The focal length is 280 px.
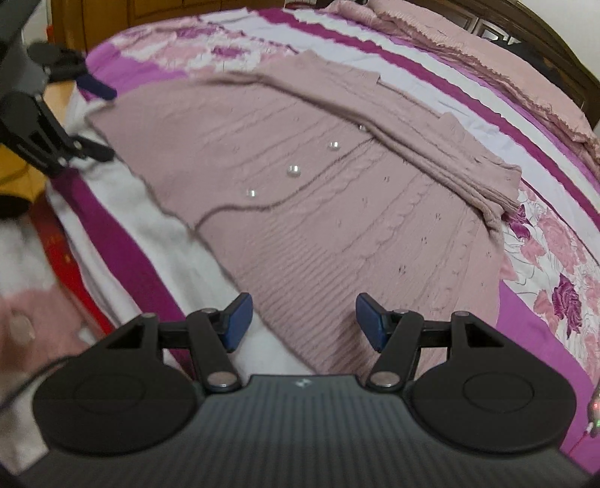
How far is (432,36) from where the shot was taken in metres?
0.907

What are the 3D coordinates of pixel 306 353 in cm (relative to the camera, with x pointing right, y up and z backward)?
(0.2, -7.3, -15.7)

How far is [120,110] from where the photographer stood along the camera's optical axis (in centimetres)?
24.7

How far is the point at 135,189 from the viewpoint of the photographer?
0.211 metres

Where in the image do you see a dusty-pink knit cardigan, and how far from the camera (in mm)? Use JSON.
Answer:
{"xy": [337, 225], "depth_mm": 231}

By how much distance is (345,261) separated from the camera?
0.670 feet

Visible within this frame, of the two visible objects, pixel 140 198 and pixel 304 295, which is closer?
pixel 304 295

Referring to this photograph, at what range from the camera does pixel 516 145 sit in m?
0.486

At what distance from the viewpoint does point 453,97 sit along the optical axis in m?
0.553

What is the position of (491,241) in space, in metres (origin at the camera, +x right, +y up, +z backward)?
(0.207, -0.010, -0.258)

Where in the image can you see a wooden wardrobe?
(149, 11)

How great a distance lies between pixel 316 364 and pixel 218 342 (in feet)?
0.321

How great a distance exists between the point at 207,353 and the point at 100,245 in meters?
0.153

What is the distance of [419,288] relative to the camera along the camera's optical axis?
19.5 centimetres

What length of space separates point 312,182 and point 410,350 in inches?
8.38

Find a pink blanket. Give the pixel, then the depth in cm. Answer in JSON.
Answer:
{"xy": [487, 49], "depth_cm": 100.6}

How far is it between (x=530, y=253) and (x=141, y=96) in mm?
528

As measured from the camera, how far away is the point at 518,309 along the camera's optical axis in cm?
21.5

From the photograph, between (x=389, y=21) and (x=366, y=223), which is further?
(x=389, y=21)

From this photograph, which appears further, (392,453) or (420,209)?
(420,209)
